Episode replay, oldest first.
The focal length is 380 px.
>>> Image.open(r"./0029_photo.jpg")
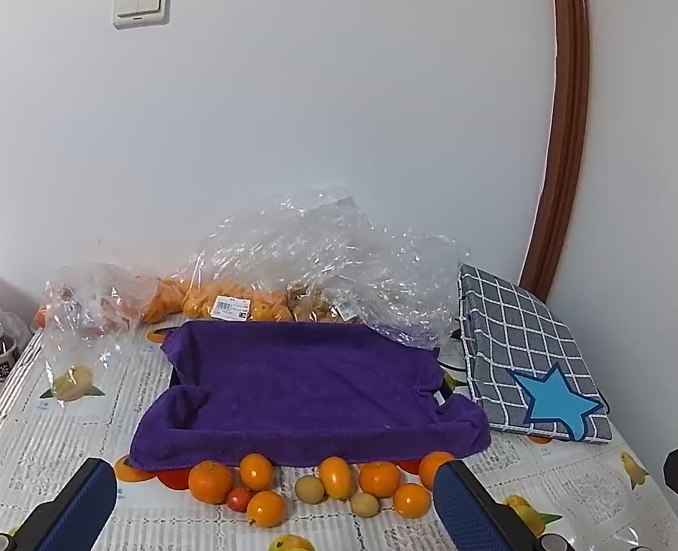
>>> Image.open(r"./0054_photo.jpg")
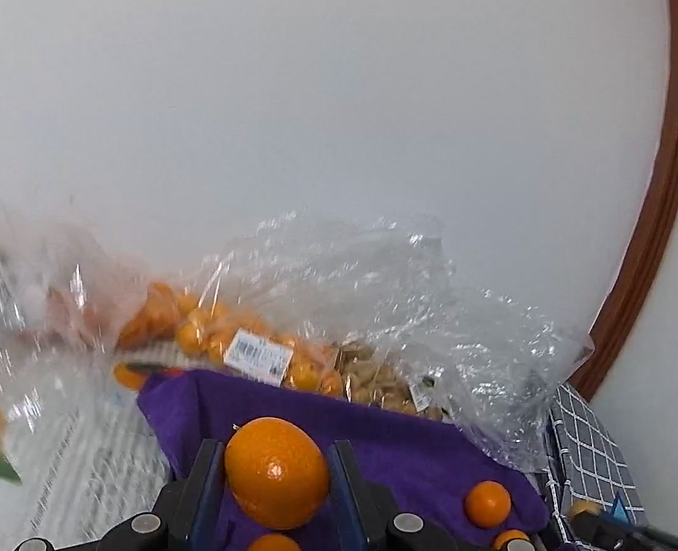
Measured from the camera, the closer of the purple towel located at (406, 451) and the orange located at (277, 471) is the orange.
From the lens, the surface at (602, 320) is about 63 centimetres away.
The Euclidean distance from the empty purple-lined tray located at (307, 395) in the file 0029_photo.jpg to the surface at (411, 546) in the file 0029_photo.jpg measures 22 centimetres.
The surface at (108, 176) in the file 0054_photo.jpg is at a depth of 36 centimetres.
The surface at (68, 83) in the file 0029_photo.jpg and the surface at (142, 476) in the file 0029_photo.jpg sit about 61 centimetres from each other.
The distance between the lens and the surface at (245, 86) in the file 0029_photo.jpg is 56 centimetres.
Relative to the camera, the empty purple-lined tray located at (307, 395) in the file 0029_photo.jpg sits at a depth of 44 centimetres.
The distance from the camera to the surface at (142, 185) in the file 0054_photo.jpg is 37 centimetres.
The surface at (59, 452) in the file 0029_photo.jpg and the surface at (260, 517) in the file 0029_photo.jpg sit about 23 centimetres from each other.
